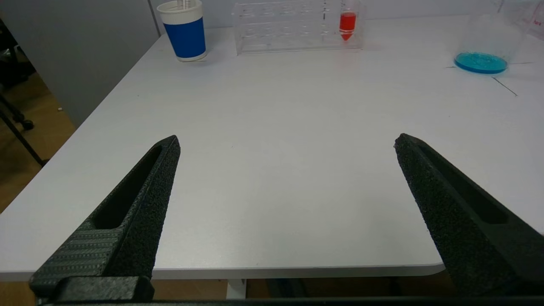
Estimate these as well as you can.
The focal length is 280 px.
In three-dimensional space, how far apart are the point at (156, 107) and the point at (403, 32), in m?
Around 0.52 m

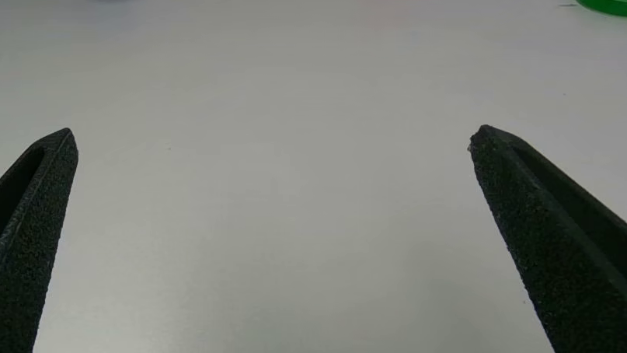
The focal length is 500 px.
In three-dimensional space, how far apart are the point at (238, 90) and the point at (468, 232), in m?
Around 0.19 m

